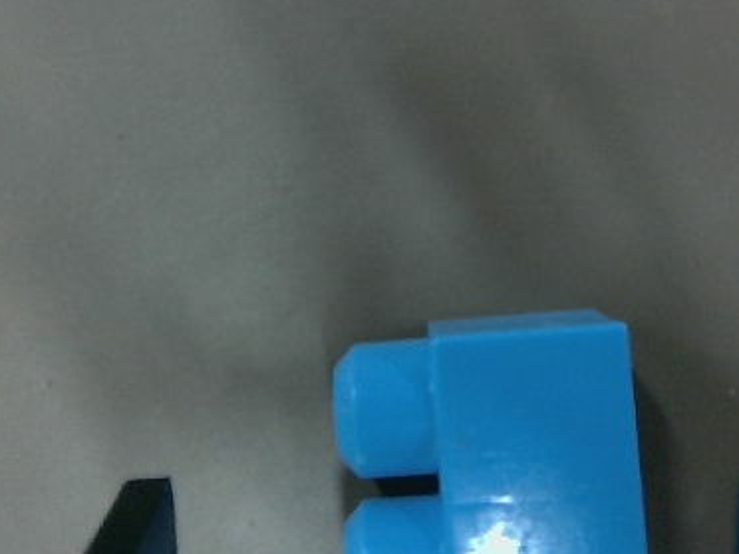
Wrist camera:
Q1. In the camera on the hand, the blue block at column 511, row 408 is how much up or down from the gripper center line? Give it in cm. Number only. Positive means up.
A1. 1.6

Q2. How far laterally do the gripper fingers have to travel to be aligned with the blue block at column 511, row 408? Give it in cm. Number only. Use signs: + is right.
A2. 0.8

